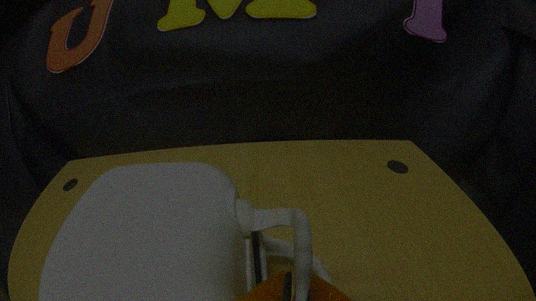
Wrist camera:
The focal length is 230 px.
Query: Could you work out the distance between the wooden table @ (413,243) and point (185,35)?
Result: 0.597 metres
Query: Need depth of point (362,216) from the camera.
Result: 0.302 metres
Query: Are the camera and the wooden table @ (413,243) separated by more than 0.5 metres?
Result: No
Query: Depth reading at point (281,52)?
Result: 0.409 metres
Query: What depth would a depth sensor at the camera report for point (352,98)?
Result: 0.463 metres
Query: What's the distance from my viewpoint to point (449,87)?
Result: 0.431 metres
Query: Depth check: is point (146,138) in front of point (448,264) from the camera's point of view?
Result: No
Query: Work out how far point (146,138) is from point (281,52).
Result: 0.377 metres
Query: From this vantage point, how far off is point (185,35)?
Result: 0.376 metres
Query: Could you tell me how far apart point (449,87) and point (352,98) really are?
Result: 0.309 metres
